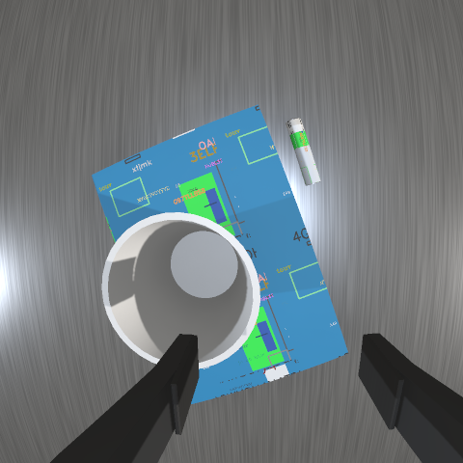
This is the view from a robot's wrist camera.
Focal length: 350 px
Distance of the book seen at [263, 219] from the gripper fingertips? Use a full sentence. Answer: Distance from the claw tips to the book seen at [263, 219] is estimated at 108 mm.
how much further does the gripper need to advance to be level with the battery seen at [303, 151]
Use a full sentence. Answer: The approach depth from the fingertips to the battery seen at [303, 151] is about 104 mm.
How far ahead along the tool axis is the cup seen at [180, 287] from the TCP? Use a full sentence. Answer: Only counting the approach direction, the cup seen at [180, 287] is forward of the fingertip plane by 94 mm.
After a 50 mm push forward along its pointing axis, is the end effector still shy of point [129, 32]? Return a boolean. Answer: True
